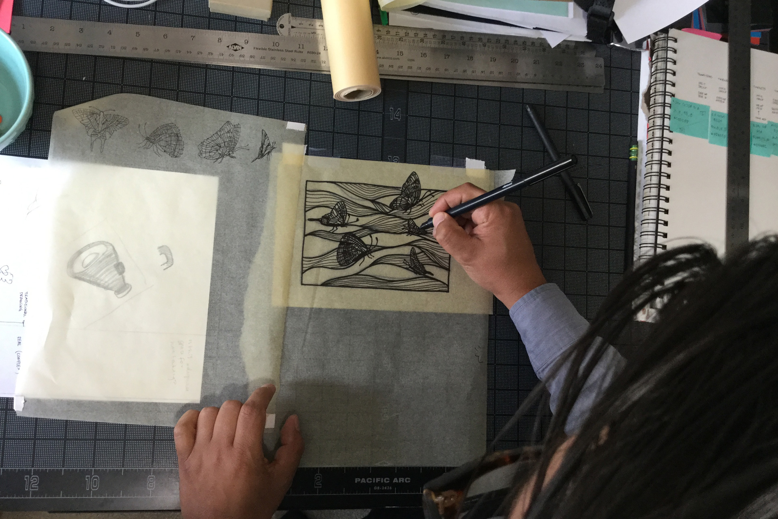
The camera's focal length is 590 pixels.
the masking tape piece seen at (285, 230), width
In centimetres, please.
1.8cm.

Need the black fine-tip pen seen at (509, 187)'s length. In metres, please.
0.138m.

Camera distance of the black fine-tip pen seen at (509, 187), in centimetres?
47.6cm.

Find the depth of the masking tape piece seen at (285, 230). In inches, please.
20.5in.

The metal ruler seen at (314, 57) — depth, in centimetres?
54.4cm.

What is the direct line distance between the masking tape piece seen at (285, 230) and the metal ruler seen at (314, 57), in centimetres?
16.3cm.

